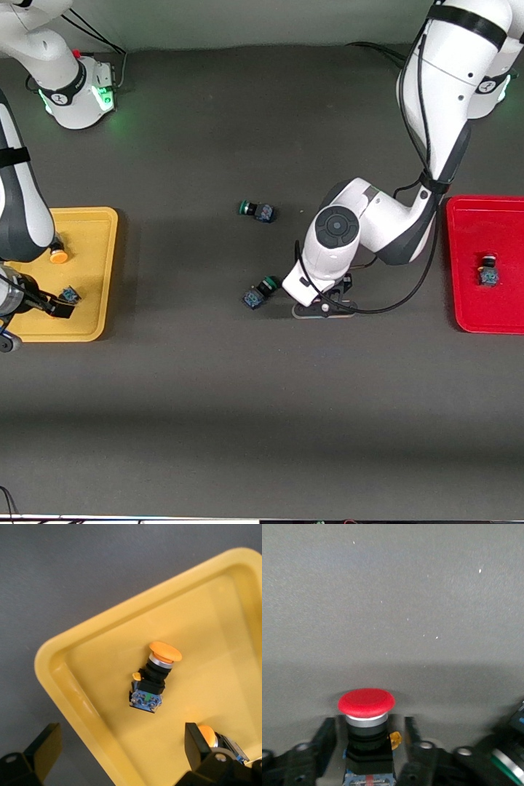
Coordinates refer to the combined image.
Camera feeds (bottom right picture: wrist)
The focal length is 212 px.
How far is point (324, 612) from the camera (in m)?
0.15
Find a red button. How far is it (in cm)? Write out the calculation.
Location: (366, 709)
Opposite edges: (338, 703), (395, 703)
Span in pixels = 395 - 338 = 57 px
Physical span ≈ 3.9 cm
Distance from the camera = focal length * physical span / span in pixels = 212 * 3.9 / 57 = 14.5 cm
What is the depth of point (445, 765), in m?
0.11
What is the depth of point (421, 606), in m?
0.16
